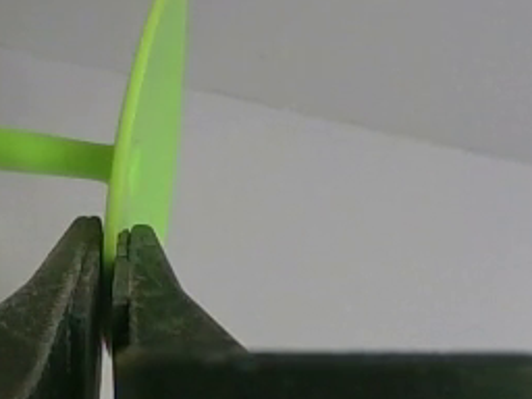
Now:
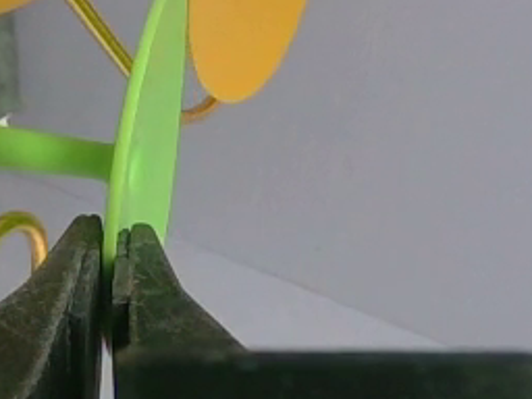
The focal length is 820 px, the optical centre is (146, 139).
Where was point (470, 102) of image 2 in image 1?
out of view
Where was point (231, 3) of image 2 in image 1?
out of view
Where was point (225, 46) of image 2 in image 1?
out of view
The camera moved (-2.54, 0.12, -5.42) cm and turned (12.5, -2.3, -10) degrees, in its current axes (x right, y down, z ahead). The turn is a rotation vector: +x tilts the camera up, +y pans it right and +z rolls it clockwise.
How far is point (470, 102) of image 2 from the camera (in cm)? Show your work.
Same point in image 1: out of view, so can't triangulate
Depth by eye ≈ 46.7 cm
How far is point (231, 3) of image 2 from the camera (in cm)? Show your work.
Same point in image 1: out of view, so can't triangulate
Depth by eye ≈ 21.2 cm
